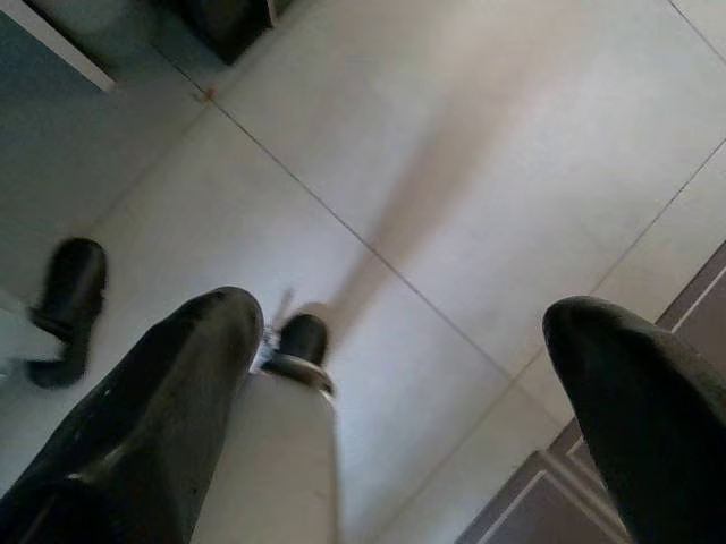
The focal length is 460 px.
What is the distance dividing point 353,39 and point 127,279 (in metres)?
0.434

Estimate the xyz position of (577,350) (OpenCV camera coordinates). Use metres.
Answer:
(0.043, 0.016, 0.089)

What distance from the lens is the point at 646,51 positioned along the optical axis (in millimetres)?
660

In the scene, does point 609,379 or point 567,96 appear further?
point 567,96

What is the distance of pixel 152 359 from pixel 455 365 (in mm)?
619

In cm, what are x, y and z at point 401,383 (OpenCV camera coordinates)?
(5.6, 15.8, 64.0)

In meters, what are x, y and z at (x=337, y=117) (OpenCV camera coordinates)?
(-0.031, -0.205, 0.610)

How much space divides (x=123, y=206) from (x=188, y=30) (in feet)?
0.791

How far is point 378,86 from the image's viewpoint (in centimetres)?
61.4

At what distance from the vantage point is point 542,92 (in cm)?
64.0

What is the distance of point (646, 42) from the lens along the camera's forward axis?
2.163 ft

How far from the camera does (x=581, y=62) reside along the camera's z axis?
0.646m

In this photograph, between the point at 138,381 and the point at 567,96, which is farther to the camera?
the point at 567,96

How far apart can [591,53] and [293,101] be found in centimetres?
43.0

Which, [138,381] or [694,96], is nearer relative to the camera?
[138,381]

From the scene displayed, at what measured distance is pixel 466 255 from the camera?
64.2 centimetres

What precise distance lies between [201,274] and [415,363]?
315 mm

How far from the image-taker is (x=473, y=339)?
653 millimetres

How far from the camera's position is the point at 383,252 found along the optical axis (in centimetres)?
62.9

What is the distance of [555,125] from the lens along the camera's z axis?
25.40 inches

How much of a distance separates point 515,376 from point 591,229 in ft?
0.792
